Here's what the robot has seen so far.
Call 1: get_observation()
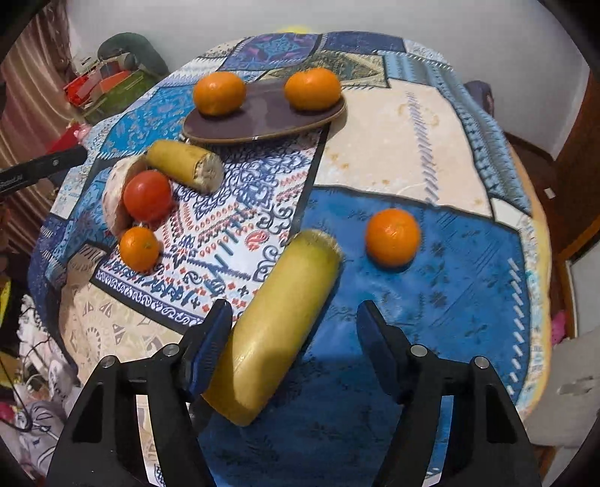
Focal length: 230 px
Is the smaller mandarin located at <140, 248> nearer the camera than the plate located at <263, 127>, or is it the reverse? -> smaller mandarin
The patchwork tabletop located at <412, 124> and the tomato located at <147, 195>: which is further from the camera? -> patchwork tabletop
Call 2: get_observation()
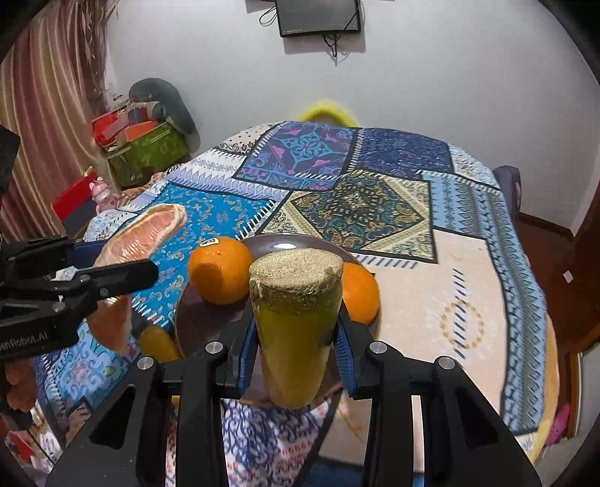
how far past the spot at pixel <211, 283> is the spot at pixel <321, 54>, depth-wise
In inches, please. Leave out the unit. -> 25.7
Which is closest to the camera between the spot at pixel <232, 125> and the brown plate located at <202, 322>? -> brown plate located at <202, 322>
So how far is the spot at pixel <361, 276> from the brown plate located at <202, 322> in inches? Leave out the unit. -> 6.0
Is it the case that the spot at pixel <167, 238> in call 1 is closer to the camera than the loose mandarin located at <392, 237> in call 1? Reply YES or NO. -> NO
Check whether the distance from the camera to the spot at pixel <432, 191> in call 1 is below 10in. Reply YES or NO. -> YES
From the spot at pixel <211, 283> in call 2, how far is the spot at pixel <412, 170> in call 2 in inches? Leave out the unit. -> 14.6
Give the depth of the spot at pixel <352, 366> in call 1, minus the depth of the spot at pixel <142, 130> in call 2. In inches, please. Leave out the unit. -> -37.4
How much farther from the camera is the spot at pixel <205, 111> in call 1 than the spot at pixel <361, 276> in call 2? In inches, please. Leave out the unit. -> 2.1
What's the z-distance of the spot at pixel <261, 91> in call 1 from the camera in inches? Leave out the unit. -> 10.7
